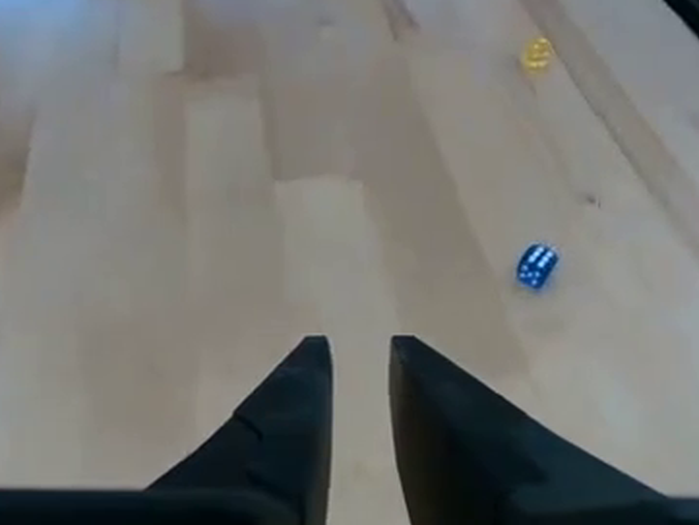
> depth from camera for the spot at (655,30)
approximately 468 mm
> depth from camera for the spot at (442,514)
approximately 80 mm
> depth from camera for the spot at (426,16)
approximately 473 mm
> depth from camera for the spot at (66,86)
approximately 412 mm
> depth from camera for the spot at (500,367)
approximately 295 mm
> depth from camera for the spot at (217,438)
approximately 69 mm
